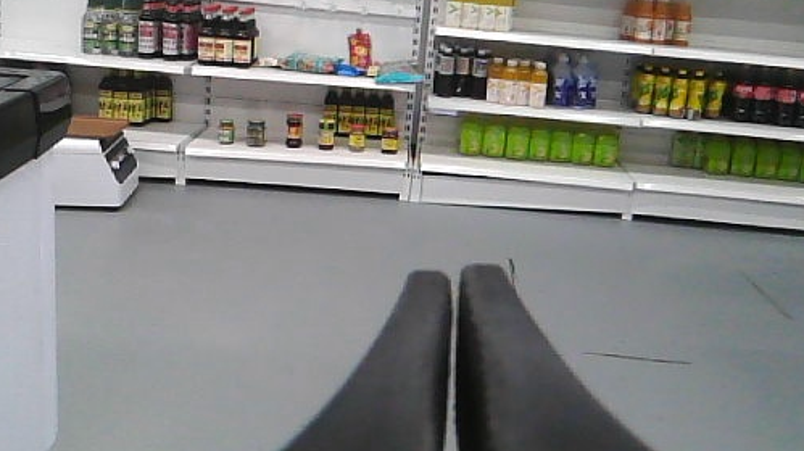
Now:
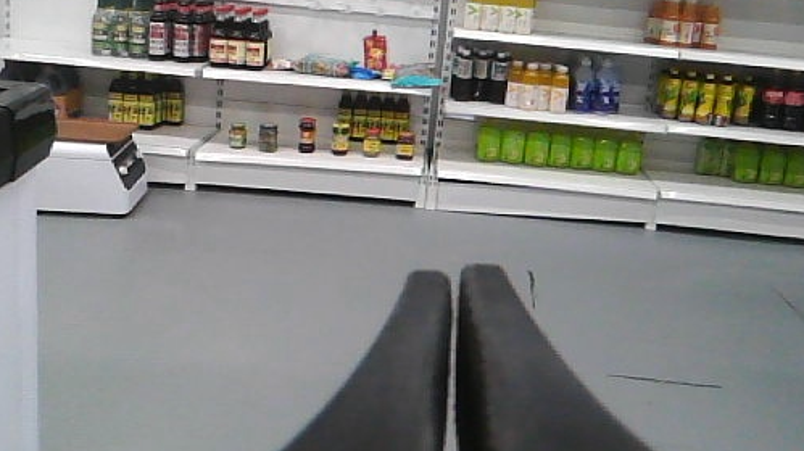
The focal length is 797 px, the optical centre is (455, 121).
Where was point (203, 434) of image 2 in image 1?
[200, 408]
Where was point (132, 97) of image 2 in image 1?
[122, 94]
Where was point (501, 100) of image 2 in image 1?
[483, 96]
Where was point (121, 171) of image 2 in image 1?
[113, 166]
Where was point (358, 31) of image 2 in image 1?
[343, 29]
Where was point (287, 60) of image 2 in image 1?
[274, 58]
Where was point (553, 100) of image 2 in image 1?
[532, 95]
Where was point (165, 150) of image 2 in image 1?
[155, 146]
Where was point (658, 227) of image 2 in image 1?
[633, 217]
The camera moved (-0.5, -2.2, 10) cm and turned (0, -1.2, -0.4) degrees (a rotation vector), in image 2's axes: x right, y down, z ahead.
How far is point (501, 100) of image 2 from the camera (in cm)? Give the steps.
In image 1: (483, 96)
Lens distortion: small
Corrected for the turn = (483, 96) rotated by (0, 1.2, 0.4) degrees = (500, 96)
Shift in y = 96 − 100 = -4 px, too small to triangulate
Estimated depth ≈ 305.1 cm
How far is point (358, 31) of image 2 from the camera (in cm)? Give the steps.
In image 1: (343, 29)
Lens distortion: small
Corrected for the turn = (343, 29) rotated by (0, 1.2, 0.4) degrees = (361, 29)
Shift in x = 361 − 358 = 3 px, too small to triangulate
Estimated depth ≈ 329.9 cm
